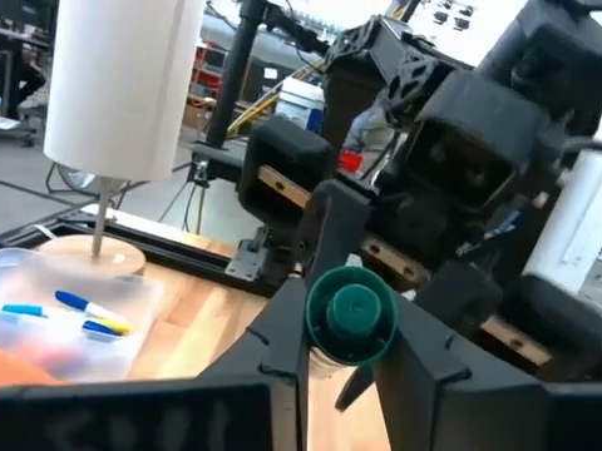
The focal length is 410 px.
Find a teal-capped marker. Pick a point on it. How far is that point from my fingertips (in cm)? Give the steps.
Where the fingertips would meet: pixel (344, 300), depth ≈ 11.0 cm
Teal-capped marker: pixel (351, 313), depth ≈ 8.2 cm
Forward = object depth - fingertip depth = 8.2 - 11.0 = -2.8 cm
Right of the fingertips ≈ -0.1 cm
Down from the fingertips ≈ -0.2 cm
Straight-line distance = sqrt(forward^2 + right^2 + down^2) = sqrt((-2.8)^2 + (-0.1)^2 + (-0.2)^2) = 2.8 cm
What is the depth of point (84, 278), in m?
0.519
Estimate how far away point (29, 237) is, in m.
0.596
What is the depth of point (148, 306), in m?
0.524
